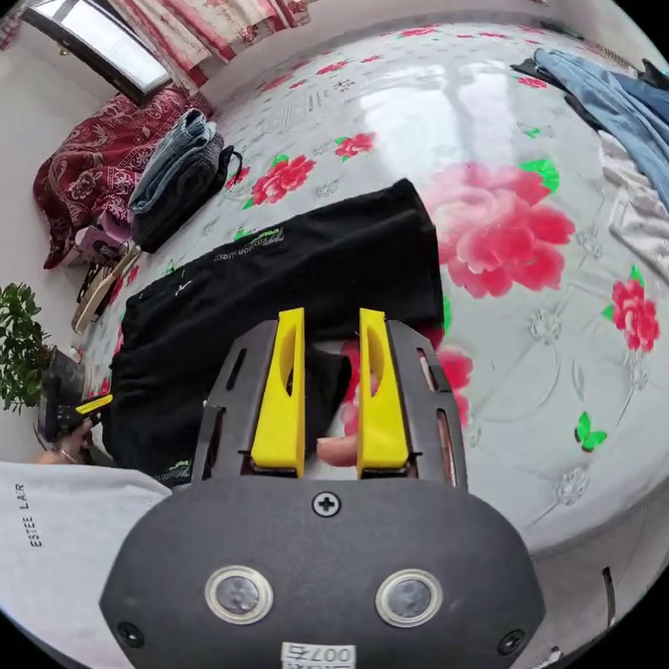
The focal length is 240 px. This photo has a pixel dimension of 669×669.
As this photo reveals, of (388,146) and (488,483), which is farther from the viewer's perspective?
(388,146)

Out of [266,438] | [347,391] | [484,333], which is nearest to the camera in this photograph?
[266,438]

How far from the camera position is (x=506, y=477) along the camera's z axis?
142 millimetres

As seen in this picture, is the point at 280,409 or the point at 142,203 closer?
the point at 280,409

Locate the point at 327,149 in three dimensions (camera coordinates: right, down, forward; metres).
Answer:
(-0.009, -0.339, 0.362)

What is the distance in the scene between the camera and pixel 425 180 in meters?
0.256

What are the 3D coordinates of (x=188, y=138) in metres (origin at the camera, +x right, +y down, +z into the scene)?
(-0.341, -0.463, 0.384)

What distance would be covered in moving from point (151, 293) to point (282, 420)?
19.87 inches

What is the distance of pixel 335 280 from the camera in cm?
23.8

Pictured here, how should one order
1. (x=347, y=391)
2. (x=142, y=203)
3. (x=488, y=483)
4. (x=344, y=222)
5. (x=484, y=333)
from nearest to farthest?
(x=488, y=483) → (x=484, y=333) → (x=347, y=391) → (x=344, y=222) → (x=142, y=203)

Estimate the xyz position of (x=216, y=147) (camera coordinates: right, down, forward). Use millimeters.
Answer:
(-320, -512, 486)

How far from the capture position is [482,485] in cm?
14.9

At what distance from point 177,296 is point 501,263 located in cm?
46.4

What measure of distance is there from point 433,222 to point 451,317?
11.2cm

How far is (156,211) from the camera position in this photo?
18.61 inches

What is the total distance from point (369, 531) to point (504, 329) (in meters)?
0.199

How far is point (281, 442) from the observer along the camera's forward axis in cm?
6.4

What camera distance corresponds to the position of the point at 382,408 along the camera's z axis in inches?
2.92

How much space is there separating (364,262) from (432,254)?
0.067 meters

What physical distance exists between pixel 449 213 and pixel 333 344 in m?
0.192

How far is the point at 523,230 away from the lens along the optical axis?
0.189m

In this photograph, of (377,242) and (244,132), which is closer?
(377,242)

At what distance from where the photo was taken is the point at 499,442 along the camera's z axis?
155mm
